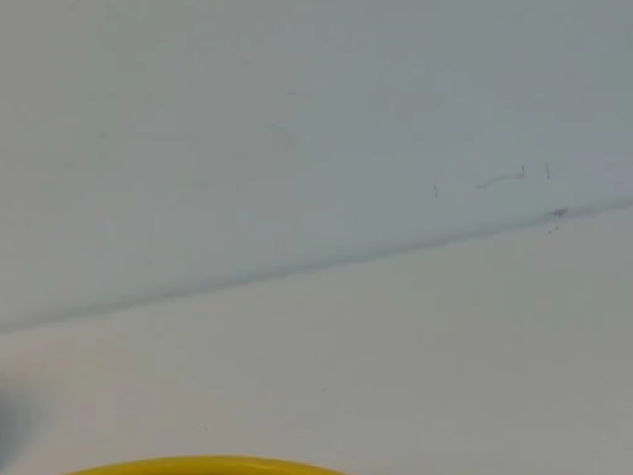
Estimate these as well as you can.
Relative to the camera, the point at (362, 200) sits at a depth of 597 mm.
By my estimate, the point at (388, 402) is 474 mm from the camera.
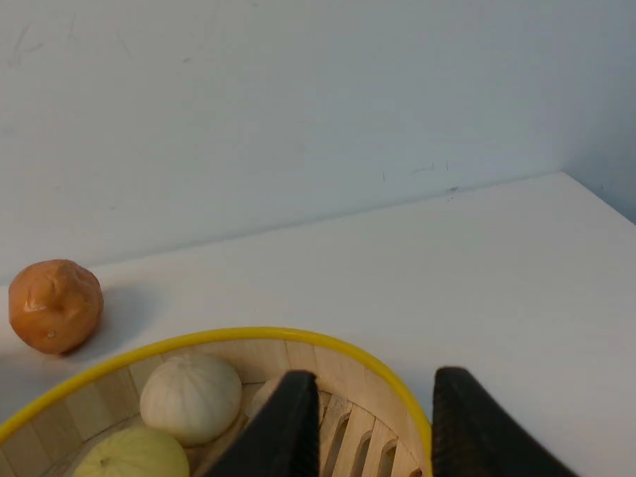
Relative to the camera, the point at (255, 199) sits at a depth of 592 mm.
By my estimate, the point at (368, 40) is 536 mm from the camera.
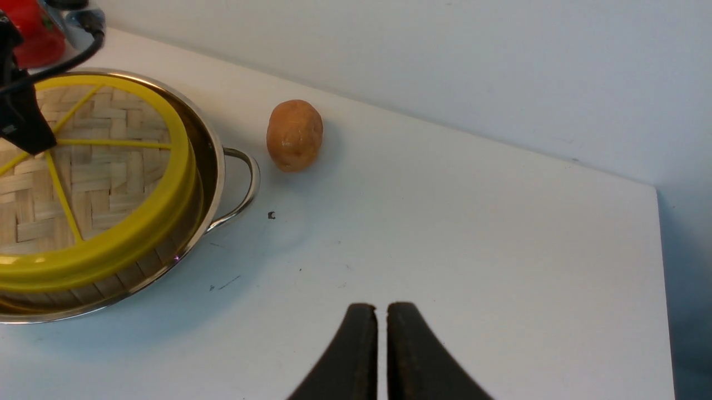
Relative to the camera, the point at (57, 108) sits at a depth of 464 mm.
By my estimate, the point at (527, 370) is 499 mm from the camera.
